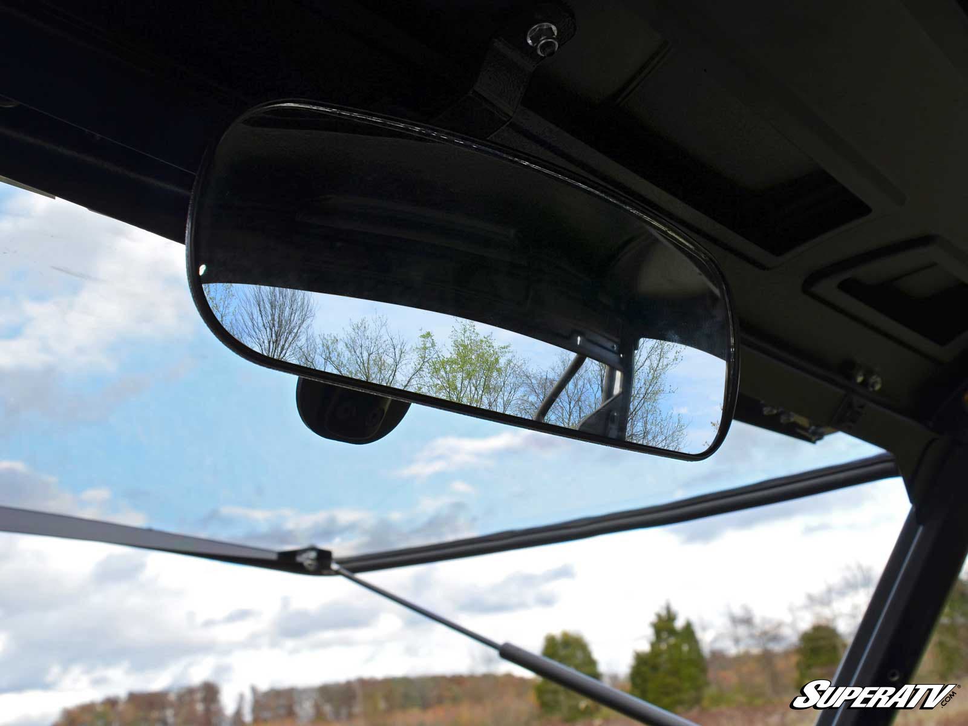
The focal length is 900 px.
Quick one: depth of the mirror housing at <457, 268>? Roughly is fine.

658 millimetres

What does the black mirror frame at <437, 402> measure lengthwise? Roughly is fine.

411 millimetres

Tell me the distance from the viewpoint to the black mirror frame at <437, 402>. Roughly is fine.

651 millimetres

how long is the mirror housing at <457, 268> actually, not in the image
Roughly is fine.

409 millimetres

